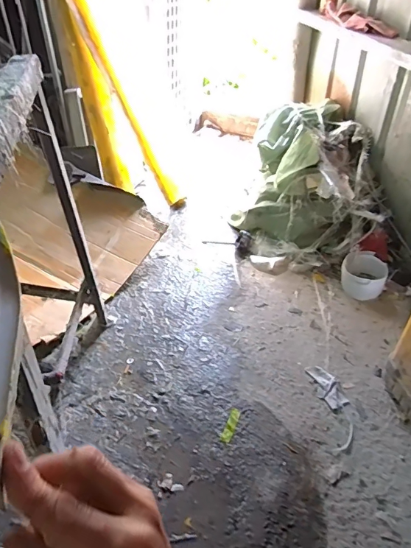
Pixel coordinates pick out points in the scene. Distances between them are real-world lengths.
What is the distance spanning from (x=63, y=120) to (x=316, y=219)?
113.9 cm

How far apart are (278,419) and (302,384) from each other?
0.462 ft

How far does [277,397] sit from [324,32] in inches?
63.78

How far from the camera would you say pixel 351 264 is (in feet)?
5.031

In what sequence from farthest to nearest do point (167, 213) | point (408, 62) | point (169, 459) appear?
point (167, 213) → point (408, 62) → point (169, 459)

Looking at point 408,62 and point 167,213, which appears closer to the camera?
point 408,62

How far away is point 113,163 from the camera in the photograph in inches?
71.82

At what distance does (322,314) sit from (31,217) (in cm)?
117.8

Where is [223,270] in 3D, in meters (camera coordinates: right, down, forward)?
(0.070, -0.013, 1.591)

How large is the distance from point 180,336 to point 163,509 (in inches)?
20.40

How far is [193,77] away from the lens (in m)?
2.644

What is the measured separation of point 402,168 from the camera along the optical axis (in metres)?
1.517

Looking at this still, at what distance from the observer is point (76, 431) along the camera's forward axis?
108.5 cm

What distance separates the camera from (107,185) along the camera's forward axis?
1.690m

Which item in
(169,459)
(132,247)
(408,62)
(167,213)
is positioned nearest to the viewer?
(169,459)

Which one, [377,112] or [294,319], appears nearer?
[294,319]

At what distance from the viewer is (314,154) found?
1.554m

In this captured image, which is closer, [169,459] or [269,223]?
[169,459]

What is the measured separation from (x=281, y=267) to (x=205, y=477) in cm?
84.3

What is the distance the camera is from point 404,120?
4.797 feet

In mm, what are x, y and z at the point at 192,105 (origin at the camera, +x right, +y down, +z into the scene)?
(-81, -1058, 2587)

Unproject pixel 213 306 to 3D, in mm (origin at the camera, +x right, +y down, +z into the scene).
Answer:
(29, 114, 1432)

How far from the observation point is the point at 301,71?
2.027 m
